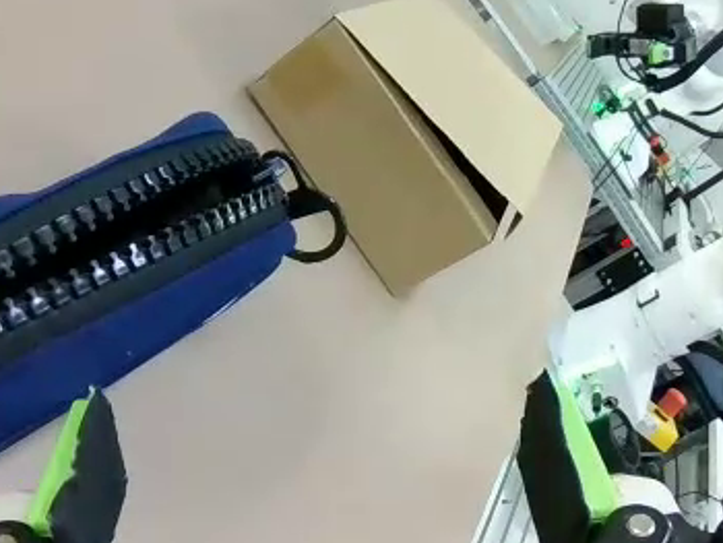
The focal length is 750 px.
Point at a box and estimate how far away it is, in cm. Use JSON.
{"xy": [405, 139], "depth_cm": 47.8}
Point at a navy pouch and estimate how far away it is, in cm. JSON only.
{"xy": [67, 296], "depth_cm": 22.4}
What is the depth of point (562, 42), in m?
2.316
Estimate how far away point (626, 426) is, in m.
0.876
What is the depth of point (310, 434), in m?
0.394
